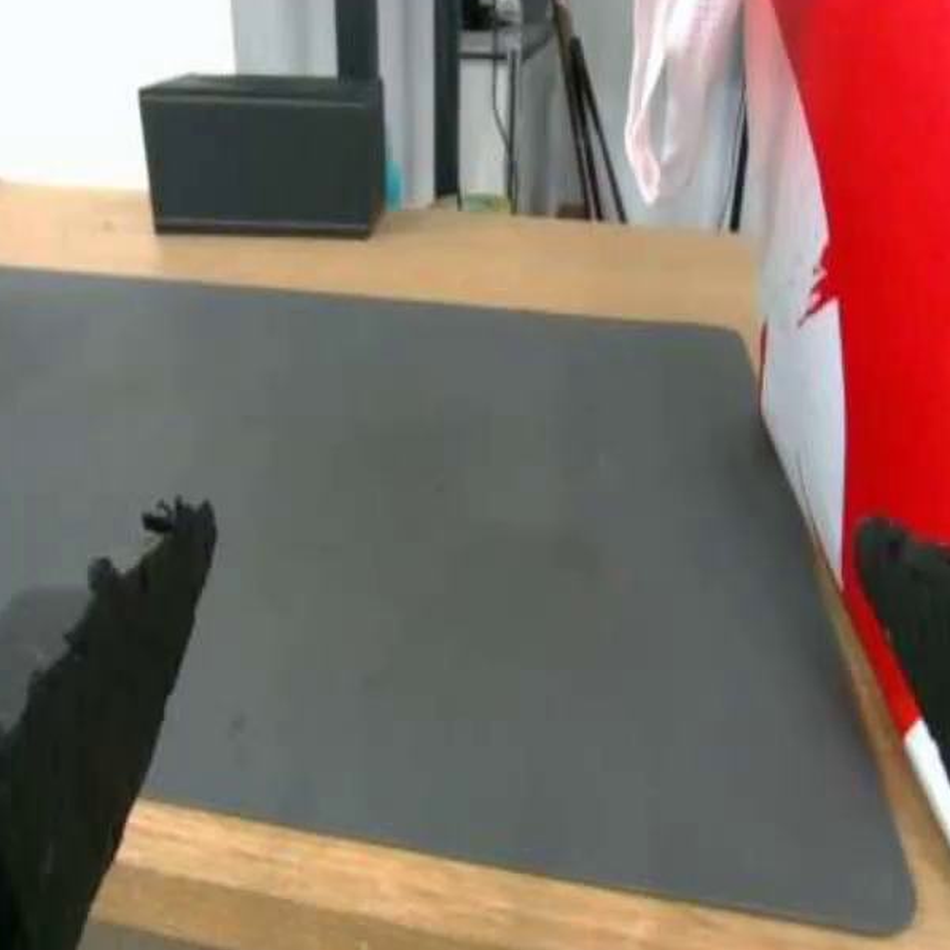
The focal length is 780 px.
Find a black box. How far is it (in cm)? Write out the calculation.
Location: (249, 153)
Edge pixels: (147, 153), (384, 157)
Size in pixels = sqrt((384 - 147)**2 + (157 - 153)**2) = 237 px
Real size ~ 21.2 cm
Distance from the camera = focal length * real size / size in pixels = 780 * 21.2 / 237 = 69.8 cm
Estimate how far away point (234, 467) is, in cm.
39.3
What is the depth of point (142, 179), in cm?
87.1
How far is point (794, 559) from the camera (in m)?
0.35
